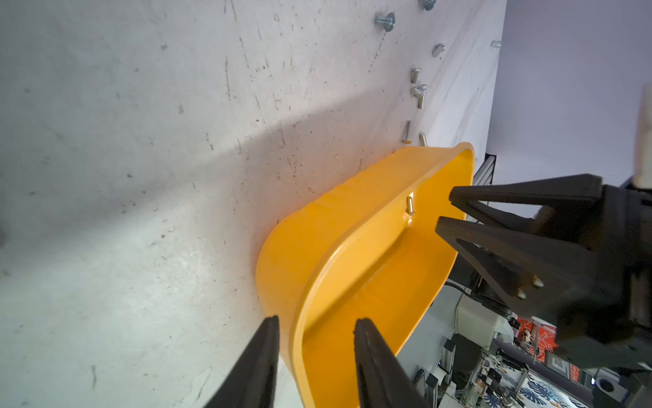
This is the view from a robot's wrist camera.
What translation, sideways and vertical only, points the jaws at the storage box at column 318, row 230 in centimeters? No need to be exact. left 0; up 1
Give the along-axis distance from the fingertip plane to the storage box at column 318, row 230. Use centimeters. No need to be exact. 5
